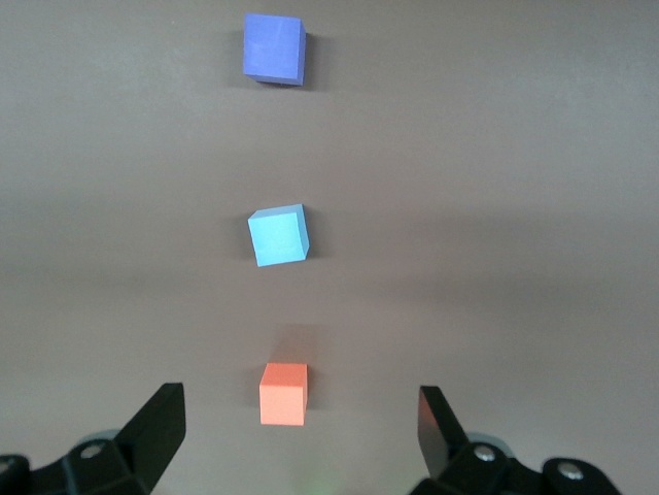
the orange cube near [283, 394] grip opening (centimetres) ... 6.8
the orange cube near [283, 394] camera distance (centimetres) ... 54.8
